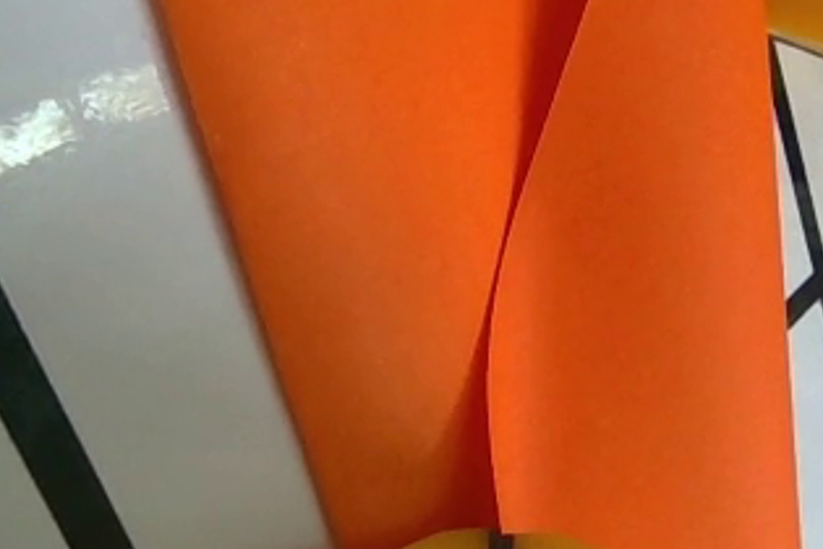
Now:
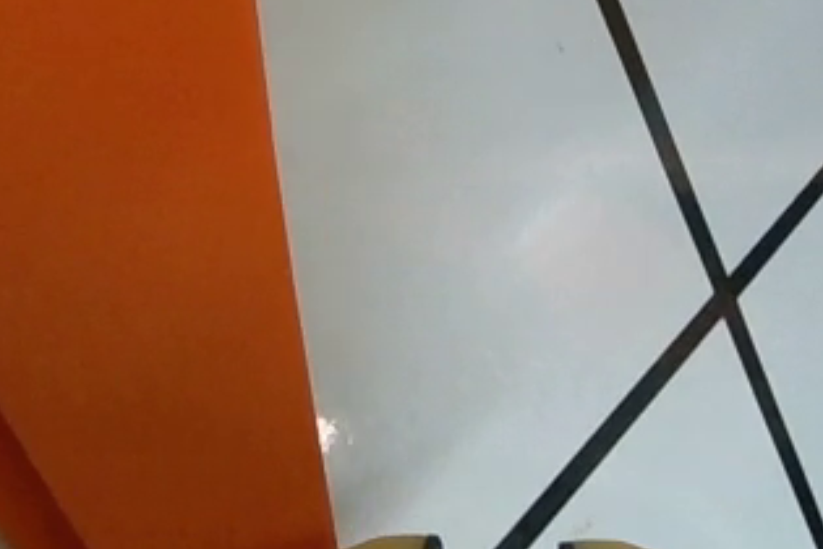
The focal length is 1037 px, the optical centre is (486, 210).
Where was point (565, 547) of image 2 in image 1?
on the gripper
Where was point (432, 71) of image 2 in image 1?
out of view
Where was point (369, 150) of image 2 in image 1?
out of view
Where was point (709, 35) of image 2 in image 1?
out of view
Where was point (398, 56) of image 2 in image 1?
out of view
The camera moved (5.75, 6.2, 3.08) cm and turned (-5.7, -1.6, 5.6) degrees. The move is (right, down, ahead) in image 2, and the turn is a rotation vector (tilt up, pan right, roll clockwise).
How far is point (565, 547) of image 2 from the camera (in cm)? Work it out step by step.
Match in image 1: it moves with the camera, so can't triangulate
Depth ~ 8.7 cm
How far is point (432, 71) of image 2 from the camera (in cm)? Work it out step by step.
Match in image 1: out of view, so can't triangulate
Depth ~ 11.4 cm
